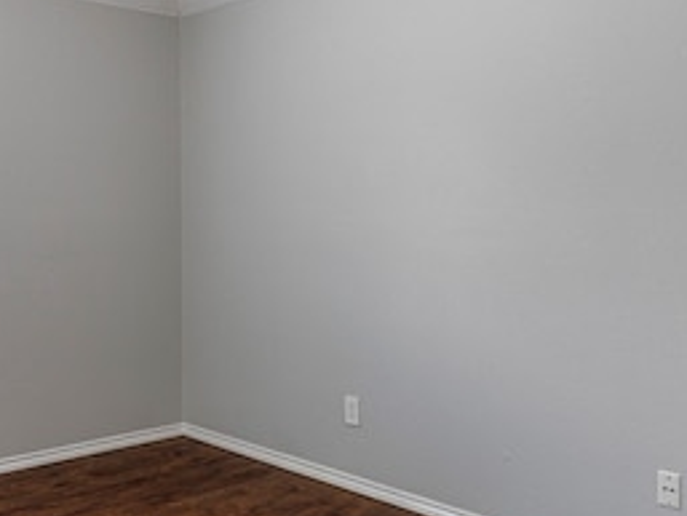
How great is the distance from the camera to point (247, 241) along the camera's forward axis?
431cm

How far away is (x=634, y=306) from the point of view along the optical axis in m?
3.14

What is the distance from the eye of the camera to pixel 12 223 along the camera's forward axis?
3.84 m

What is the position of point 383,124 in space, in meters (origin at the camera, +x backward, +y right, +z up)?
(-3.75, 0.15, 0.57)

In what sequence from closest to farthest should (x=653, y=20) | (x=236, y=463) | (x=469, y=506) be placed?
1. (x=653, y=20)
2. (x=469, y=506)
3. (x=236, y=463)

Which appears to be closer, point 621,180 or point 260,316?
point 621,180

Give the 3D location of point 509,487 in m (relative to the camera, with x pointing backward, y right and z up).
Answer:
(-3.45, 0.59, -0.85)

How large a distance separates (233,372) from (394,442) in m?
1.01

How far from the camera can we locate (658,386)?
3.10m

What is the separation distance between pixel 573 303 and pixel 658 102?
734mm

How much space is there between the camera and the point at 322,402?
4.04m

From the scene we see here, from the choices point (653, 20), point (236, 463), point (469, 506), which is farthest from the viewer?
point (236, 463)

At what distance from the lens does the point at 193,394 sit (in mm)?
4625

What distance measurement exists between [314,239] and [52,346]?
1379mm

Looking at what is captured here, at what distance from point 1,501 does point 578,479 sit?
2.27m

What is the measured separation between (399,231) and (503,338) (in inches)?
24.1

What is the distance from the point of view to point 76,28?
4.07 meters

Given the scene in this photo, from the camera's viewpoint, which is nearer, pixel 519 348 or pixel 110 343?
pixel 519 348

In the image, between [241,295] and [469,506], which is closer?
[469,506]

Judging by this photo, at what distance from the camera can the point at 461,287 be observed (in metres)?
3.56

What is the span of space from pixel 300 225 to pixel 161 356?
3.73 ft

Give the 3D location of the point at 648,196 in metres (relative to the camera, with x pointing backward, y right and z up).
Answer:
(-3.09, 0.96, 0.21)

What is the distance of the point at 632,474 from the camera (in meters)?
3.16
